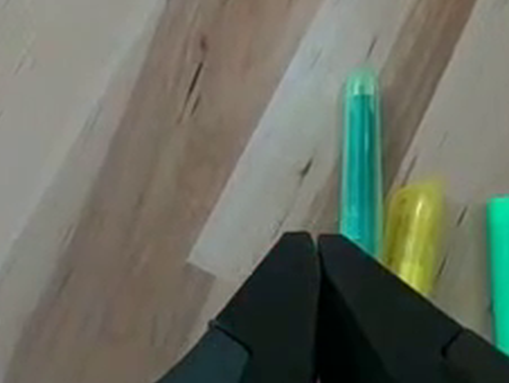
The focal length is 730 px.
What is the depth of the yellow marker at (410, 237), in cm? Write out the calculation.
True size ≈ 1.7 cm
Edges: (387, 236), (443, 239)
Size in pixels = √((443 − 387)² + (239 − 236)²) = 56 px
Distance from the camera = focal length × true size ÷ size in pixels = 730 × 1.7 ÷ 56 = 22.2 cm
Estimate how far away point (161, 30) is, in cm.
21.9
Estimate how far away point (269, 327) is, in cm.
7.4
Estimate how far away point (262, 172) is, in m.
0.215
